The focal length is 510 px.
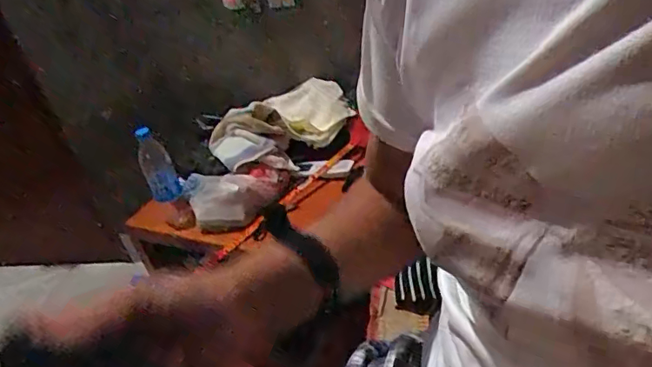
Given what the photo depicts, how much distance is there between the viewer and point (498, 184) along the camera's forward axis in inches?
7.96

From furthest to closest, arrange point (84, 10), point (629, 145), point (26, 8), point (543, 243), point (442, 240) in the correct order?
point (84, 10)
point (26, 8)
point (442, 240)
point (543, 243)
point (629, 145)

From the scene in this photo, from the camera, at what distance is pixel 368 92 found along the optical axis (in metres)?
0.376

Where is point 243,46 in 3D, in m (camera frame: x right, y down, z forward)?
(-0.217, -0.362, 1.359)

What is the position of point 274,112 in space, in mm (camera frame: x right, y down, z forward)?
(-123, -169, 1223)

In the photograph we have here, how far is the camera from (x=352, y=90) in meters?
1.284

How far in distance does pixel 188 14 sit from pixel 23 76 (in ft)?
1.749

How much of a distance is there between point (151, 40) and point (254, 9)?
259 mm

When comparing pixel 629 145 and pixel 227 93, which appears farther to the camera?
pixel 227 93

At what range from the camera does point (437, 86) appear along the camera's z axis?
0.261 metres

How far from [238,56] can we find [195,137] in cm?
25.9

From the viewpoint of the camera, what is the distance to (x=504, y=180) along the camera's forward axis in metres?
0.198

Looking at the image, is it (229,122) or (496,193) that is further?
(229,122)

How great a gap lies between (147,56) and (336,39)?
1.530 feet

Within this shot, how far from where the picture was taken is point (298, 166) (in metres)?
1.181

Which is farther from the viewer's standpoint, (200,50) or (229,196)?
(200,50)

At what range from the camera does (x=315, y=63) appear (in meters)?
1.319

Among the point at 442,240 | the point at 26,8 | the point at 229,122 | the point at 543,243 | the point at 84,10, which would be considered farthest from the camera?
the point at 229,122

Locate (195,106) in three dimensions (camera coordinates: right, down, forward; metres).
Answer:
(-0.321, -0.189, 1.262)

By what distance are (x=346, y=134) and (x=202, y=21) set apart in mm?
479

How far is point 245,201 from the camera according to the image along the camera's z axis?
1.082 meters

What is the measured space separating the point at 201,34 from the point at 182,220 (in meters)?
0.489

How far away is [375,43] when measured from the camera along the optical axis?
34.8cm
